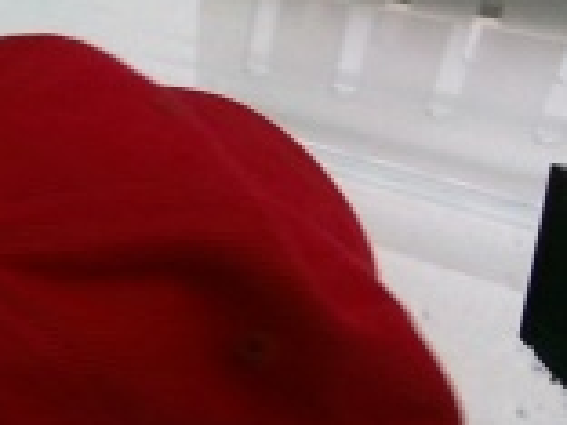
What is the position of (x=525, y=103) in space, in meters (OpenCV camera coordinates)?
(0.085, -0.040, 0.312)

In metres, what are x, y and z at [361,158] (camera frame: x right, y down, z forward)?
(0.031, -0.023, 0.348)

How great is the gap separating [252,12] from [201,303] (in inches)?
8.61

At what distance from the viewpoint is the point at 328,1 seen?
0.32 meters

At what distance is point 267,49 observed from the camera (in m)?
0.34

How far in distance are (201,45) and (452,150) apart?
0.369 ft

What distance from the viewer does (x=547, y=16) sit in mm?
351

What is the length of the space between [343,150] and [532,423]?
0.15 metres

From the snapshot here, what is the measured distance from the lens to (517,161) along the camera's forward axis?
1.059ft

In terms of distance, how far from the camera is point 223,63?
0.35 metres

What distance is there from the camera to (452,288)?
283 millimetres

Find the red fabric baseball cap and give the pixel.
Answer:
(96, 285)

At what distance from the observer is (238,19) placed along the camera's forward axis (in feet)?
1.10

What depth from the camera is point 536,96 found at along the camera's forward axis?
309mm

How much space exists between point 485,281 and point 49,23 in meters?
0.30
